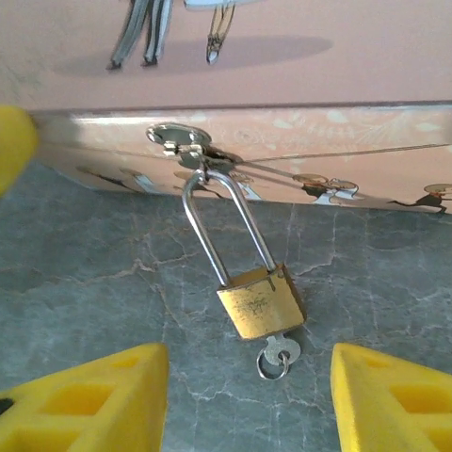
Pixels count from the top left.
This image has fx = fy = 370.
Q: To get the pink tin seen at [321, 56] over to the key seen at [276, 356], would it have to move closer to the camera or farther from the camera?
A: Farther
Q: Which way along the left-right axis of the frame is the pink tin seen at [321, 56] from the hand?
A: Right
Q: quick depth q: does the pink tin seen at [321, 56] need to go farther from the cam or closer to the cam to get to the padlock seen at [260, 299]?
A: Farther
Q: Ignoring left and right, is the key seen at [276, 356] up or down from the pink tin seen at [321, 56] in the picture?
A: Down
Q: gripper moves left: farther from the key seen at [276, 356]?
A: Yes
